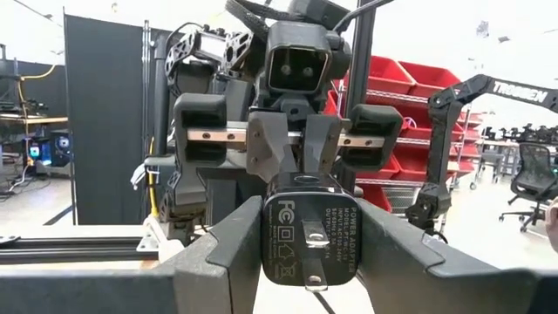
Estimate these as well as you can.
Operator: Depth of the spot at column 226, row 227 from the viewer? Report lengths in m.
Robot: 0.078 meters
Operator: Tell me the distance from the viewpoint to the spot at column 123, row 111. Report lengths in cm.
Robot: 223.5 centimeters
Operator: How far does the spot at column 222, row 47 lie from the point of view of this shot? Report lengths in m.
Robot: 0.437 meters
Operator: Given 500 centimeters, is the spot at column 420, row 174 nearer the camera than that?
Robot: yes
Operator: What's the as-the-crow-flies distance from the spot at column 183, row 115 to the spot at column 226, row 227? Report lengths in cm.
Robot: 16.0 centimeters
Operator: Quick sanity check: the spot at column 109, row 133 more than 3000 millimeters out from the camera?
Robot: no
